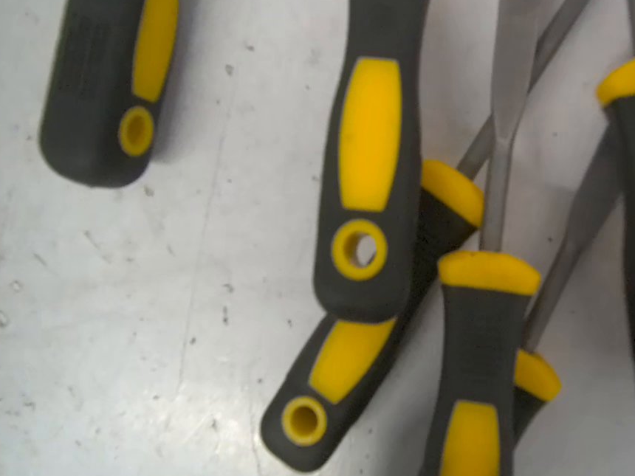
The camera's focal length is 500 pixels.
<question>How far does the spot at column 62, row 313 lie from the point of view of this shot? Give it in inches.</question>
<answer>approx. 4.9 in</answer>
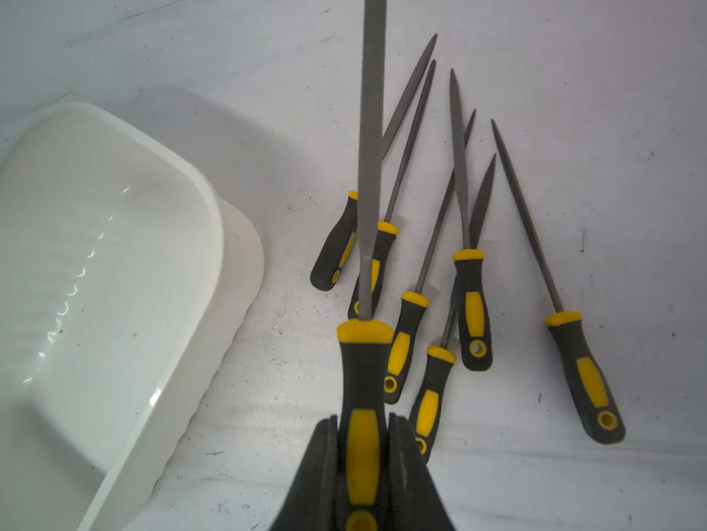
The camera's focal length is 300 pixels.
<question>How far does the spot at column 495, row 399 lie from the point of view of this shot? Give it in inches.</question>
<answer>approx. 6.7 in</answer>
